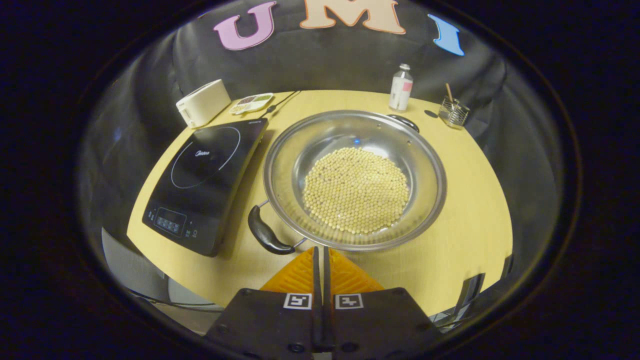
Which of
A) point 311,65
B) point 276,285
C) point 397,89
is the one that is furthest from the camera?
point 311,65

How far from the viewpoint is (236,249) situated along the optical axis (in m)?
0.227

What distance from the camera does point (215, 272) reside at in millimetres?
198

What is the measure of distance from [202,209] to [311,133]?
26.4 centimetres

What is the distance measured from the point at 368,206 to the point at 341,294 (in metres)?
0.202

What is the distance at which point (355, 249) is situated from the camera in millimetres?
158

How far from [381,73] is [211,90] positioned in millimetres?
689

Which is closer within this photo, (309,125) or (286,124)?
(309,125)

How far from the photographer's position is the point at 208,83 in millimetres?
483

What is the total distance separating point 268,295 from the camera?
6.2cm

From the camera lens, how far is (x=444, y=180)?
0.186m

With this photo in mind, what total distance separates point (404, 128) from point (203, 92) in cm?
68.4

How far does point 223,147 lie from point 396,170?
0.377 metres

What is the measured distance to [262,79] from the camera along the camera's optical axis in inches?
20.58

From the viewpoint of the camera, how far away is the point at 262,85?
0.553m

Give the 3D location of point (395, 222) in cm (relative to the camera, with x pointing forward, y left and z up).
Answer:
(22.8, -11.8, -7.0)

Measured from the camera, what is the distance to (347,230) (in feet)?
0.764

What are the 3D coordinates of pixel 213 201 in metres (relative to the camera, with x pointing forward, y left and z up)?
(0.232, 0.186, -0.035)

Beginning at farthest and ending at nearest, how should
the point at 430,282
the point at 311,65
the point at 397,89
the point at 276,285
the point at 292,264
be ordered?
the point at 311,65, the point at 397,89, the point at 430,282, the point at 292,264, the point at 276,285

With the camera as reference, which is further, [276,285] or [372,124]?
[372,124]

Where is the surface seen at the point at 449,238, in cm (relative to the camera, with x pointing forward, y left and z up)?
(20.3, -23.0, -11.2)

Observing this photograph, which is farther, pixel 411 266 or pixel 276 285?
pixel 411 266

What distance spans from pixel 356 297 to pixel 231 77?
862 mm
